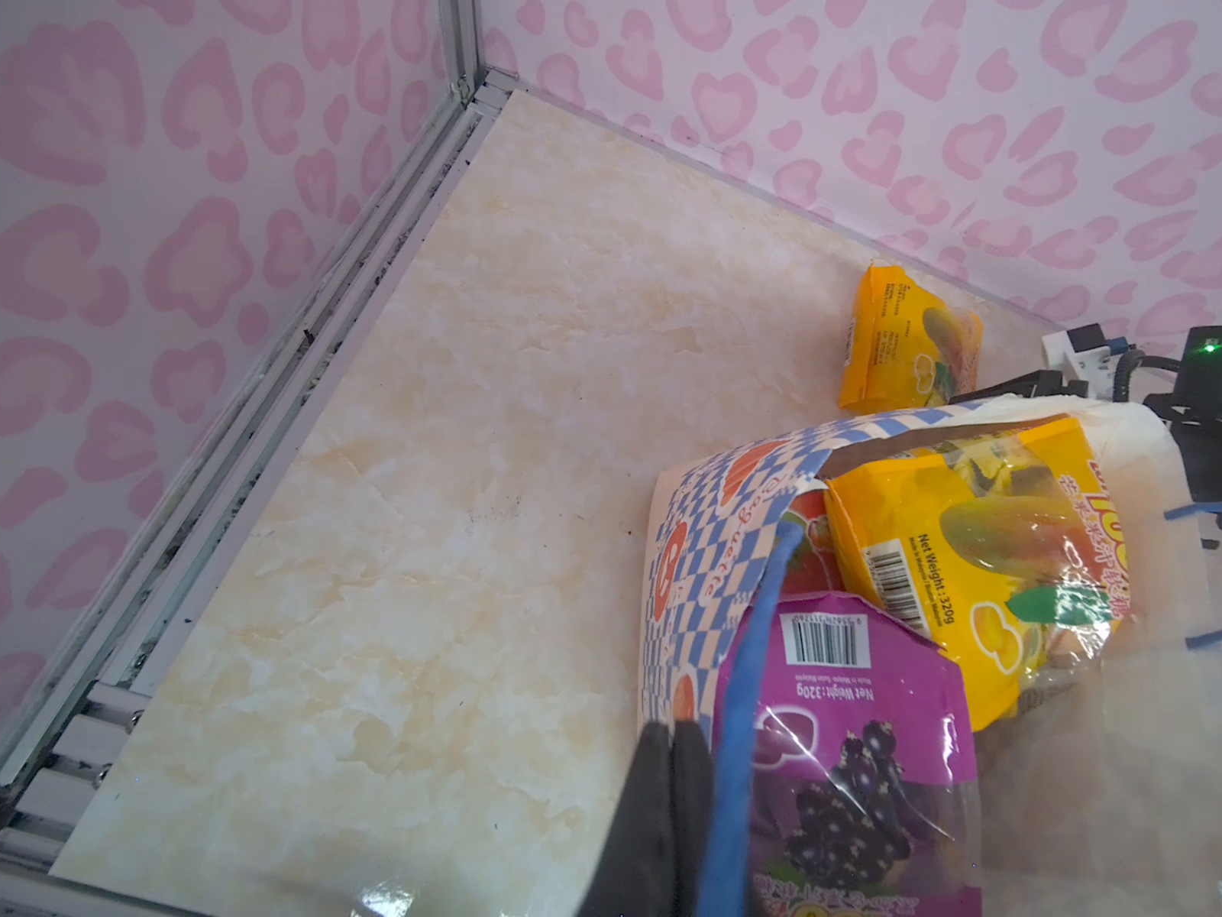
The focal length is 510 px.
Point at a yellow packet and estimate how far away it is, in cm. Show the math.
Location: (912, 341)
Edges: (850, 335), (979, 354)
Size in pixels = √((979 − 850)² + (354 − 335)²) = 130 px
Actual size ≈ 13.6 cm
Depth = focal length × actual size / size in pixels = 510 × 13.6 / 130 = 53.4 cm
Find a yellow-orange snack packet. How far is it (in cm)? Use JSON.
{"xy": [978, 536], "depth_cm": 26.1}
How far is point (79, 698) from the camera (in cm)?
33.5
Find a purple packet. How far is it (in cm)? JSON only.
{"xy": [866, 804], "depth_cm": 22.8}
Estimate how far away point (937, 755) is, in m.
0.229
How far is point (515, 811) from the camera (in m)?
0.353
